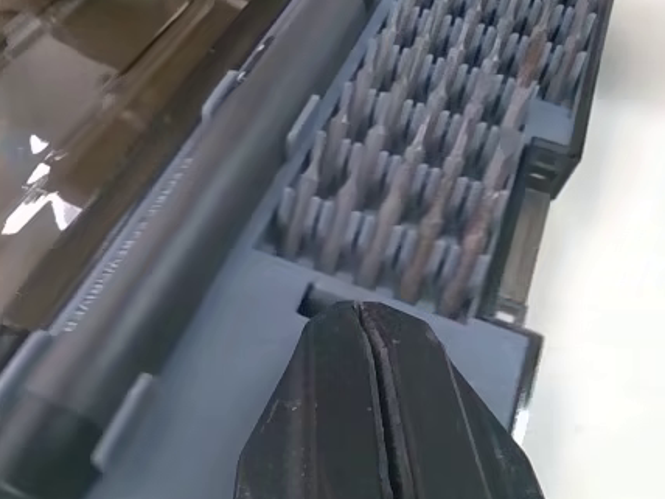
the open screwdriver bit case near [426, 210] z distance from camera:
4.6 in
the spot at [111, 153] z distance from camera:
5.5 in
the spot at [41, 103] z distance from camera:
5.8 in
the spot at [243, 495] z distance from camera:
2.4 in
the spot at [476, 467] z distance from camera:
2.4 in
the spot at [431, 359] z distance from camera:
3.1 in
